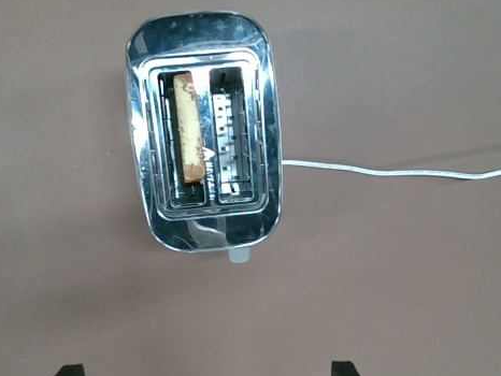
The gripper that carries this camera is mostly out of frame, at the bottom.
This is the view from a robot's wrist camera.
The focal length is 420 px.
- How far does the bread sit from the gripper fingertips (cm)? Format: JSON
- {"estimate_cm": 31.0}
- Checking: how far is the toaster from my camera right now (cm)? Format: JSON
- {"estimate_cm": 45.2}
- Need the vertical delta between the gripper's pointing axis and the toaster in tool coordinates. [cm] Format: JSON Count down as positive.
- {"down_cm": -2.2}
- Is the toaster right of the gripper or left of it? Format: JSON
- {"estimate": "left"}
